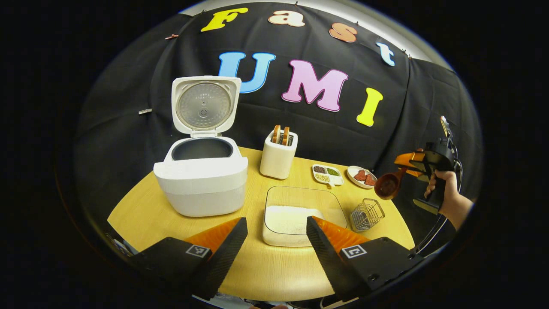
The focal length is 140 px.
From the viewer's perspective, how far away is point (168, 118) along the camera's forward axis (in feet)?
2.182

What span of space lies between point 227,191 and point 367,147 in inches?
37.33

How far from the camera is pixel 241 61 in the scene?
1.859 feet

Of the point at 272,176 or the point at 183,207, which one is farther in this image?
the point at 272,176

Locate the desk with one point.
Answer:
(257, 266)

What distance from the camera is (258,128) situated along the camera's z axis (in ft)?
2.526

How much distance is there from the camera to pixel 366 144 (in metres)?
0.813

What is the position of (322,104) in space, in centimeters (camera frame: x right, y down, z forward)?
(27.1, -34.4, 70.0)

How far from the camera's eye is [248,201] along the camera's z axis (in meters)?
0.435

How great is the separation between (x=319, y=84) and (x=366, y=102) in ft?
1.103

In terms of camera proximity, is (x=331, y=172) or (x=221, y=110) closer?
(x=221, y=110)

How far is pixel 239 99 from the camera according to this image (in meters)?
0.683

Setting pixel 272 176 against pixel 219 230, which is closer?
pixel 219 230

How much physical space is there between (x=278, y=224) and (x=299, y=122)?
61.9 cm

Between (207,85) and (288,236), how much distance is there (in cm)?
53.3

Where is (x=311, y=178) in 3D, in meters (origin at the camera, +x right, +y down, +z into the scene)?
(0.166, 0.109, 0.613)

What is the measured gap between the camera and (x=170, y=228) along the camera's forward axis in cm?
25.0

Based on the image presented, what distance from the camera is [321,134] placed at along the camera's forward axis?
787mm
